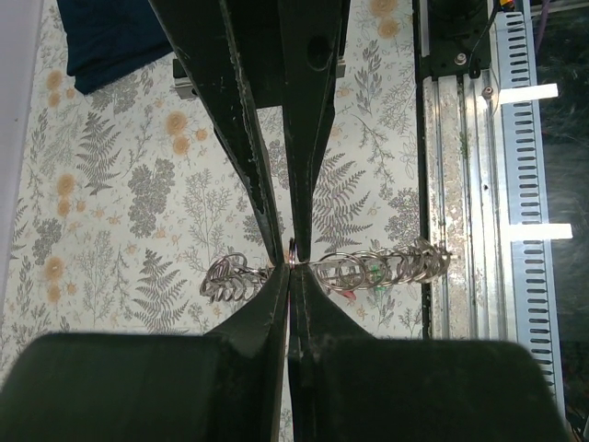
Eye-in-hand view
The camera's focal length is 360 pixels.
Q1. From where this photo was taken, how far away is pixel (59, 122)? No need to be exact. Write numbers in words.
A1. Sixty-five centimetres.

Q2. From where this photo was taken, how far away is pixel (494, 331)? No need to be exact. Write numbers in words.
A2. Forty centimetres.

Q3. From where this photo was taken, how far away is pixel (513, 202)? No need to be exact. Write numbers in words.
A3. Forty-two centimetres.

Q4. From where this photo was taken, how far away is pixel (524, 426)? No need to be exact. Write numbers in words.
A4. Three centimetres.

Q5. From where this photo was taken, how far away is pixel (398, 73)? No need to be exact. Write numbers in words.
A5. Forty-eight centimetres.

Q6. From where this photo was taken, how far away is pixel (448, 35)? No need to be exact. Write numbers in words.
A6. Forty-six centimetres.

